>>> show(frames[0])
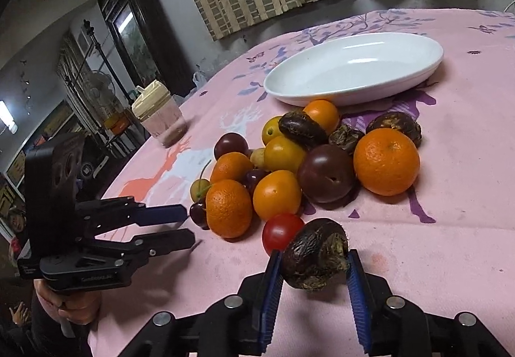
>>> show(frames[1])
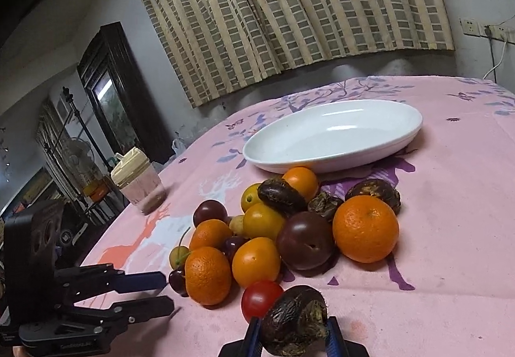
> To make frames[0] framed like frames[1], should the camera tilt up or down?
up
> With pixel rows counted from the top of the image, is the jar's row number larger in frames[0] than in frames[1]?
no
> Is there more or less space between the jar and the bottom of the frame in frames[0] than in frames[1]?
more
